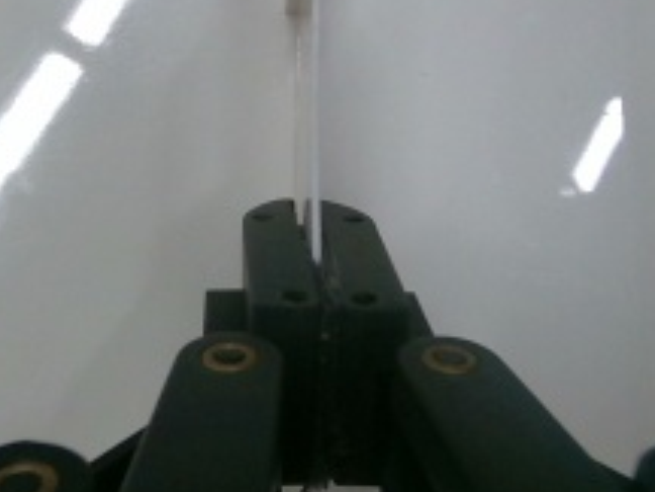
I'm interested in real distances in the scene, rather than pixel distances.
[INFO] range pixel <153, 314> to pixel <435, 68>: 9.4 centimeters.
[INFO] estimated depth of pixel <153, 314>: 15.9 centimeters.
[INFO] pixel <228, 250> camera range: 16.2 centimeters.
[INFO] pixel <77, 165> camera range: 16.0 centimeters.
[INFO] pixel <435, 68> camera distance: 17.1 centimeters.
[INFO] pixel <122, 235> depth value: 16.0 centimeters.
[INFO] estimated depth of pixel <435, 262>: 16.6 centimeters.
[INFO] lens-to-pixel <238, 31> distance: 16.9 centimeters.
